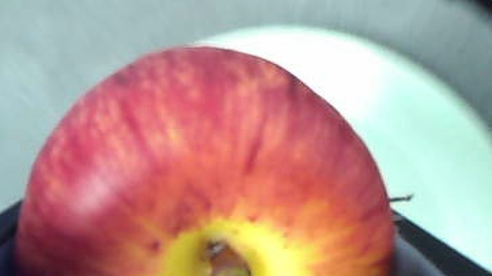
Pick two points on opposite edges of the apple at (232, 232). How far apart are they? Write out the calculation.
Actual span ≈ 6.8 cm
Endpoints: (16, 235), (393, 231)
Span in the image = √((393 − 16)² + (235 − 231)²) = 377 px
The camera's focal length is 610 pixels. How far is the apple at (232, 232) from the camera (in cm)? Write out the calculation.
Distance from the camera = focal length × actual span ÷ span in the image = 610 × 6.8 ÷ 377 = 11.0 cm
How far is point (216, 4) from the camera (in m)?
0.314
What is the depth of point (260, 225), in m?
0.103
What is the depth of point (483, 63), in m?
0.286
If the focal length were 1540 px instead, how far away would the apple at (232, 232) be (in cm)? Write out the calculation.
Distance from the camera = focal length × actual span ÷ span in the image = 1540 × 6.8 ÷ 377 = 27.8 cm
